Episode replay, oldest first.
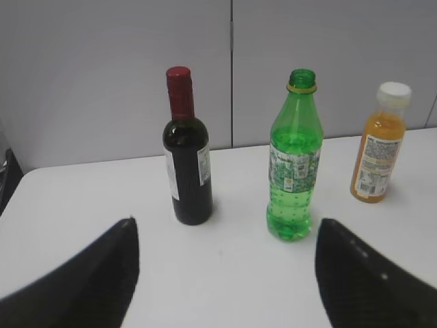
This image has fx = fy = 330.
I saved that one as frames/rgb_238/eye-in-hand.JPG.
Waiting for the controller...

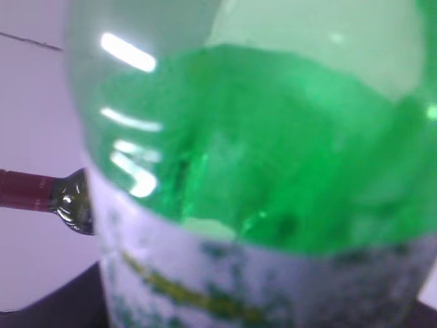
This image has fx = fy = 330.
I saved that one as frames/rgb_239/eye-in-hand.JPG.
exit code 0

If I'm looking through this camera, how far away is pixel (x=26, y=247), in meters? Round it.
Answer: 0.48
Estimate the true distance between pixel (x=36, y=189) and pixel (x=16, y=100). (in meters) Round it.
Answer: 0.17
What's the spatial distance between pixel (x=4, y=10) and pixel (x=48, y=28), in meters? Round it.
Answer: 0.04
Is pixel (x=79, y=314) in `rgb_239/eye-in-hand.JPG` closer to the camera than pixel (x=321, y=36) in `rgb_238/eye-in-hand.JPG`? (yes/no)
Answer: yes
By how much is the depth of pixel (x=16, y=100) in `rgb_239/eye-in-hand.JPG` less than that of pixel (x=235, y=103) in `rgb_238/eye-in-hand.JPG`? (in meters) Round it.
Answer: 0.20
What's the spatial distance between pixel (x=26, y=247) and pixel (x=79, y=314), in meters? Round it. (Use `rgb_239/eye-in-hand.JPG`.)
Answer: 0.49
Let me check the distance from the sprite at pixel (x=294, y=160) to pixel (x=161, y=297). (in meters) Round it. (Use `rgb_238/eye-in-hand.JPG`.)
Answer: 0.22
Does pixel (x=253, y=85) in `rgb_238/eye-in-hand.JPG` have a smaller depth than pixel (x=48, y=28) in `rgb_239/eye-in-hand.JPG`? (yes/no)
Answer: no
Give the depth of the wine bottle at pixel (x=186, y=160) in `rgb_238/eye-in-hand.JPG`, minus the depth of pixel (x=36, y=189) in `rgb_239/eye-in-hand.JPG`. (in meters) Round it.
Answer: 0.15
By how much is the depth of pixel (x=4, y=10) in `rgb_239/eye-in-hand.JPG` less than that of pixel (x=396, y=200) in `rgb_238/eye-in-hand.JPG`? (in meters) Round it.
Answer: 0.16
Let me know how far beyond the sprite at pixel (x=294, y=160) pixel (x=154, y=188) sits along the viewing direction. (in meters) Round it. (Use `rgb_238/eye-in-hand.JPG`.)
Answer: 0.18
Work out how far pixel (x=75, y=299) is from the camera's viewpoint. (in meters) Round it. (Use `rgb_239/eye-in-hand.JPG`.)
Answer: 0.07
